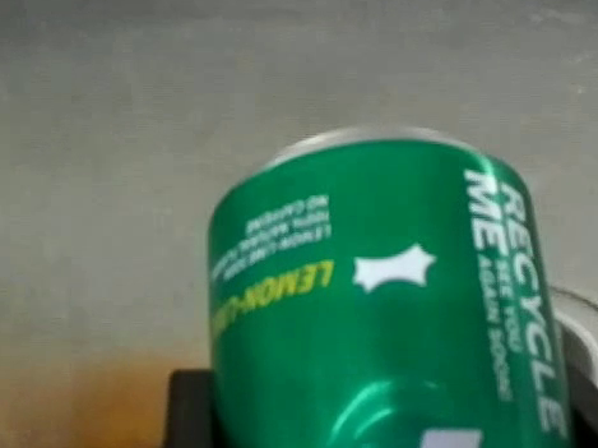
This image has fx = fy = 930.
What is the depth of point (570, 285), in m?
0.282
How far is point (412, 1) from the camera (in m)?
0.216
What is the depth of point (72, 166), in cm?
24.3
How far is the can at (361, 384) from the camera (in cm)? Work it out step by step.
True size: about 5.3 cm
Opposite edges: (217, 400), (565, 362)
Size in pixels = sqrt((565 - 217)^2 + (400 - 362)^2) = 350 px
Distance = focal length * true size / size in pixels = 930 * 5.3 / 350 = 14.1 cm
